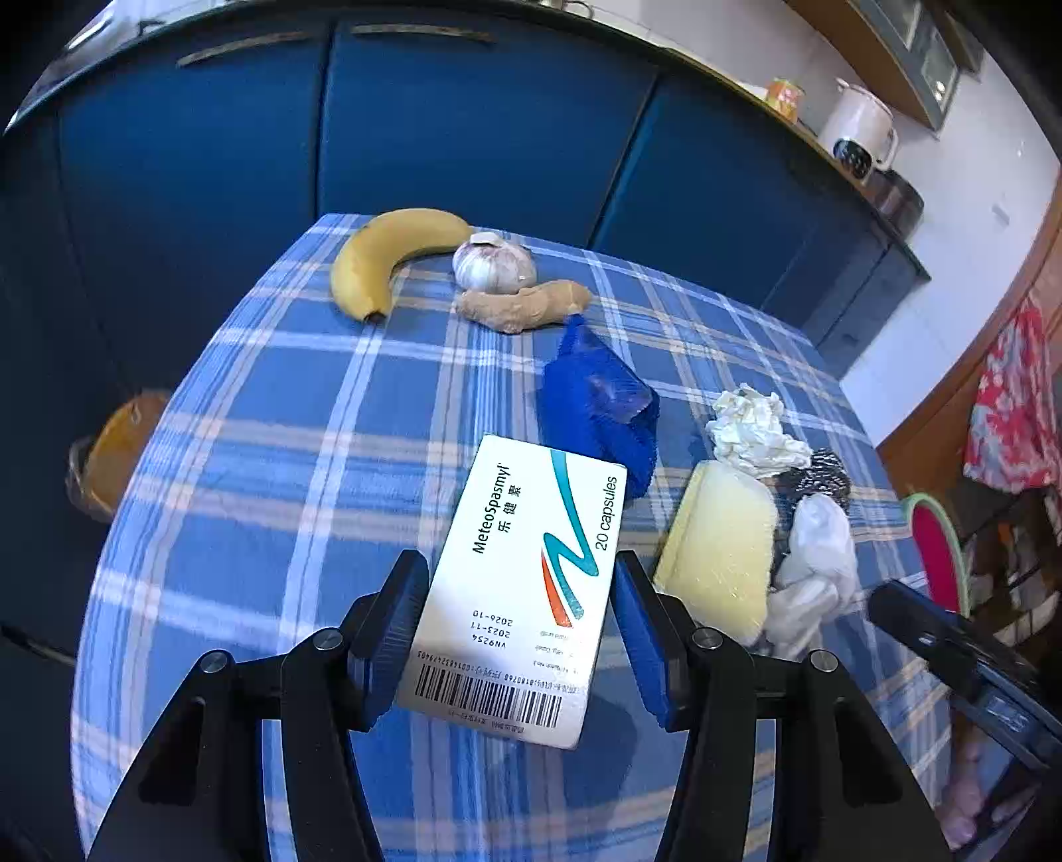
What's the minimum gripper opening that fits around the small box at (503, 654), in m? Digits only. 0.047
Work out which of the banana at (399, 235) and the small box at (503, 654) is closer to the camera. small box
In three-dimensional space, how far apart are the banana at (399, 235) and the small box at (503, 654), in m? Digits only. 0.257
